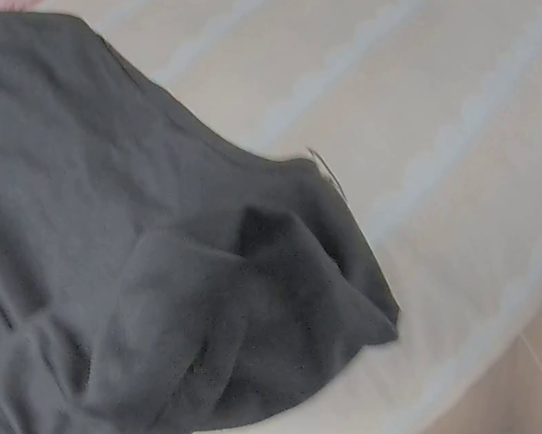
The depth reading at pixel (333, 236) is 17.0cm.
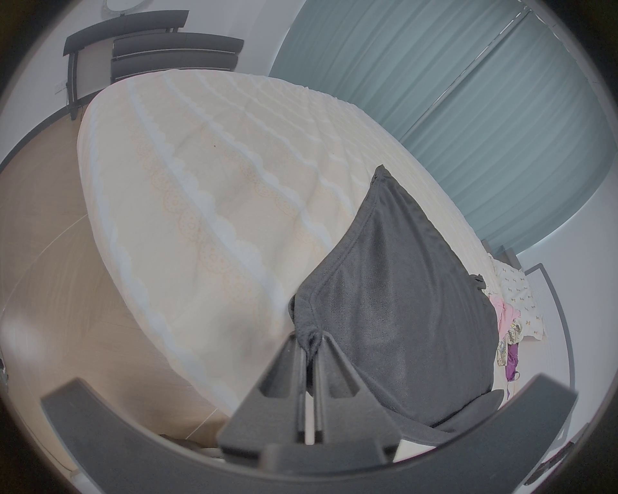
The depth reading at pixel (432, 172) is 119.3cm.
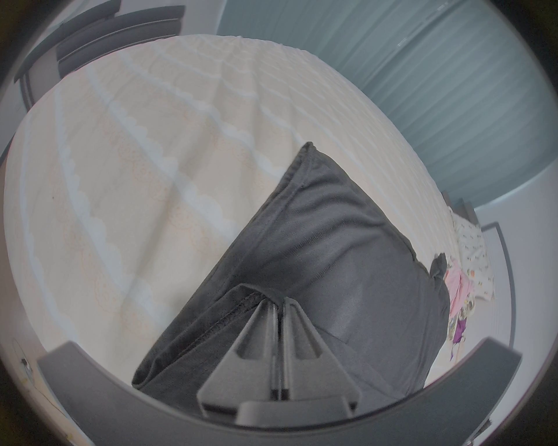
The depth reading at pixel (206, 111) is 13.7cm.
